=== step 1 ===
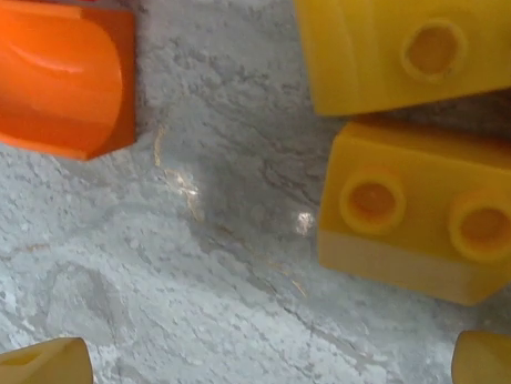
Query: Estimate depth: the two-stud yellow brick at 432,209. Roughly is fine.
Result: 68 mm
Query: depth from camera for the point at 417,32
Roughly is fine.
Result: 65 mm
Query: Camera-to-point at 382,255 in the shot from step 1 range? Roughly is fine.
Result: 75 mm
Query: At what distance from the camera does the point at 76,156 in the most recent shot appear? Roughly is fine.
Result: 97 mm
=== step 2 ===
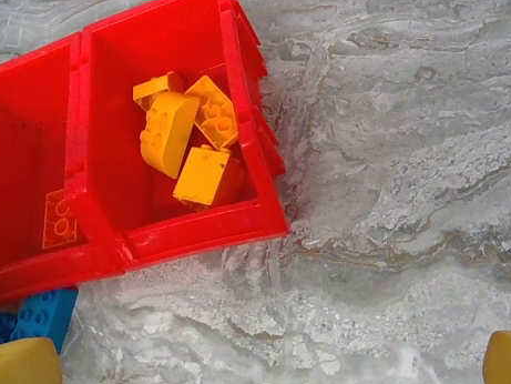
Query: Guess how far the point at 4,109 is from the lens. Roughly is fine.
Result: 376 mm
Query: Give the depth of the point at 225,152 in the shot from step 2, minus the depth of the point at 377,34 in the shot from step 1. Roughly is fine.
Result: 232 mm
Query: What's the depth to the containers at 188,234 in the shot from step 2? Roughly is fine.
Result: 278 mm
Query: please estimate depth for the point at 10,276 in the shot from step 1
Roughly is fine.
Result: 142 mm
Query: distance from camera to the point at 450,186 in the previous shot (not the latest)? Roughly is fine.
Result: 66 mm
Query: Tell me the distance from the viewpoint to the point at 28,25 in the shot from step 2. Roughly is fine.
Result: 496 mm
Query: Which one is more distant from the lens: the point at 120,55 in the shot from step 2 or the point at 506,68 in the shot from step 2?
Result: the point at 120,55 in the shot from step 2
